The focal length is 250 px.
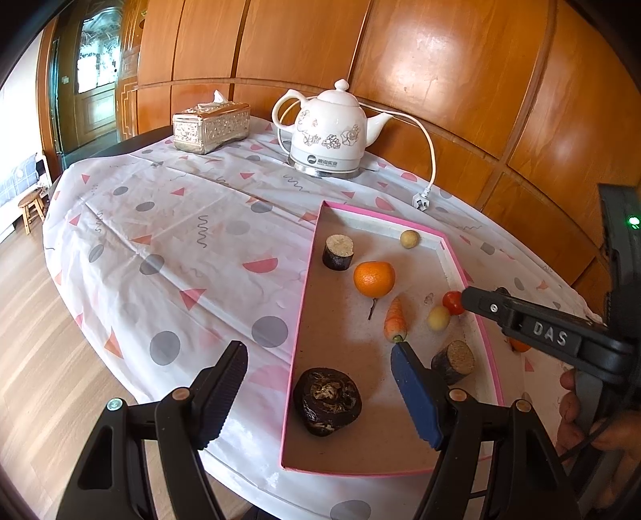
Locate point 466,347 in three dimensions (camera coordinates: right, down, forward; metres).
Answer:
(0.137, 0.064, 0.191)

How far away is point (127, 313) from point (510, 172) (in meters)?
0.692

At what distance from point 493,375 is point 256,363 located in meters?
0.215

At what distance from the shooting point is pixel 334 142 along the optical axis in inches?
15.40

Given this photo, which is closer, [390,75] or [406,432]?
[406,432]

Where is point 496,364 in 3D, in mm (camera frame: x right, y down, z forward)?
(214, 102, 224)

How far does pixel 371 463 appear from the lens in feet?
0.453

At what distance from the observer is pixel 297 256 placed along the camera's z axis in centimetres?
27.4

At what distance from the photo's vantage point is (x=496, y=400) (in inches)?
6.24

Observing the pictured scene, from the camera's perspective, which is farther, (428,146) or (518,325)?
(428,146)

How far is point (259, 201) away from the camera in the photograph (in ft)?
1.114

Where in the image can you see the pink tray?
(302, 328)

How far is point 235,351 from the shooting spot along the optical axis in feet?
0.325

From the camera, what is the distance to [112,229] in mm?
246

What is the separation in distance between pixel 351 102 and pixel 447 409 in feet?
1.584

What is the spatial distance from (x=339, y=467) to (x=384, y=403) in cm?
6.4

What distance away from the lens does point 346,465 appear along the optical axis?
135 millimetres

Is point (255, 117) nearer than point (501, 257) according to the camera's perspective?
No
